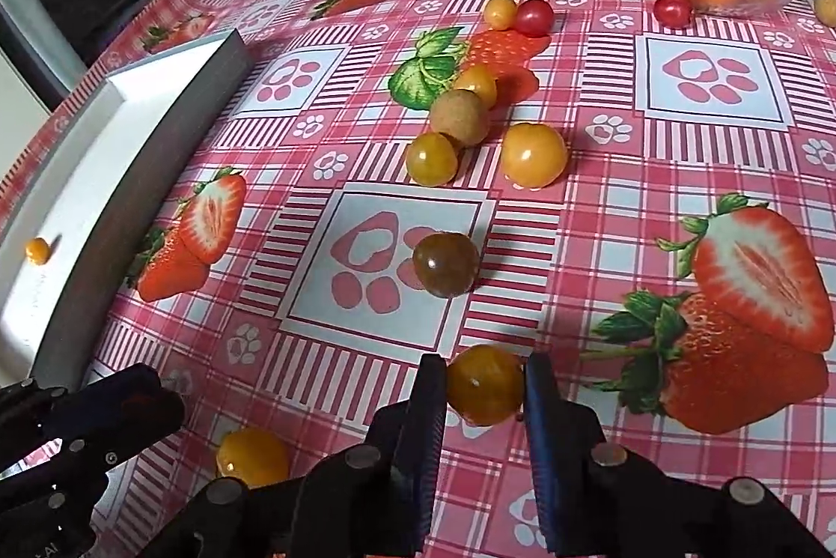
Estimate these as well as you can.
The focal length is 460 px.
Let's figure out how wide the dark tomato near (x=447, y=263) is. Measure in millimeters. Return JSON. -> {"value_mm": 22}
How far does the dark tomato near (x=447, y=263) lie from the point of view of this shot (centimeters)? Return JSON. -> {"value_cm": 14.6}
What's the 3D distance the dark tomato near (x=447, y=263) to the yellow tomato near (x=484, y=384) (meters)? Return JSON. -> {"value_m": 0.048}
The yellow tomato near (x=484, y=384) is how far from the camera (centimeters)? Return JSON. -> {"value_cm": 11.1}
